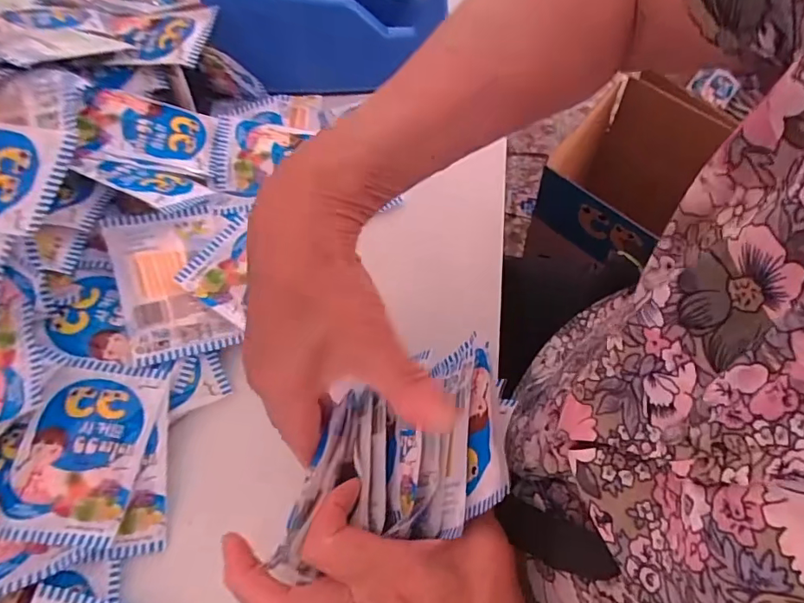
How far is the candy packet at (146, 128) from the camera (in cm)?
37.3
